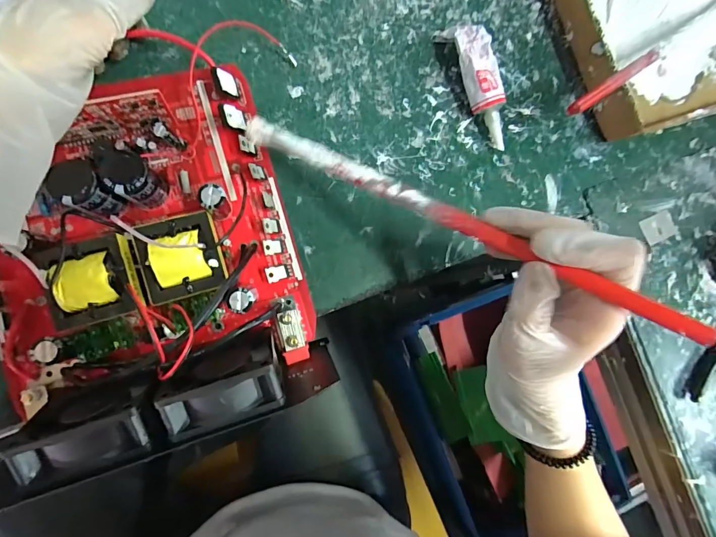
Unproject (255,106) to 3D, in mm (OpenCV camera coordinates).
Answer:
(-71, -112, 264)

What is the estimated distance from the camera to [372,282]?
0.906ft

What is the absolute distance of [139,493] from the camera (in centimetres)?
42.8

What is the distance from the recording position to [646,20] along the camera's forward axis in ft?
1.03

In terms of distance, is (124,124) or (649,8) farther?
(649,8)

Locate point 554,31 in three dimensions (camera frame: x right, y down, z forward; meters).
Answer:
(0.158, -0.191, 0.305)

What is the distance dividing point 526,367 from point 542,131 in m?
0.19

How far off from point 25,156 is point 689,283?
45.4 centimetres

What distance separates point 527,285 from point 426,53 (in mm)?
202

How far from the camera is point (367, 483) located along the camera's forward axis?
437 mm

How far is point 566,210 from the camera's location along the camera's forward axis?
0.30m

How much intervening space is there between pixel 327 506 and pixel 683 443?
0.31m

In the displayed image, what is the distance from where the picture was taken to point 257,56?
0.27m

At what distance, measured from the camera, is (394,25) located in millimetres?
283

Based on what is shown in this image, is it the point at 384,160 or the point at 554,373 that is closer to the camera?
the point at 554,373

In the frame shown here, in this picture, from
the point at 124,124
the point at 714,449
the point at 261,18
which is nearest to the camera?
the point at 124,124

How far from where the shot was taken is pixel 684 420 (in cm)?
30.1

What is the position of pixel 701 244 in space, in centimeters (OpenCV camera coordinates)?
(28.7, -2.0, 31.8)

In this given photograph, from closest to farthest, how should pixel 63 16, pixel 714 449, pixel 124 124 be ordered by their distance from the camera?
1. pixel 63 16
2. pixel 124 124
3. pixel 714 449

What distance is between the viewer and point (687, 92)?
0.32 m

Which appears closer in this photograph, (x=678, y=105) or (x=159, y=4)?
(x=159, y=4)

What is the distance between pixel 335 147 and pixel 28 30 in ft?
0.55

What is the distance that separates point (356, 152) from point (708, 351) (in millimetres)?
326
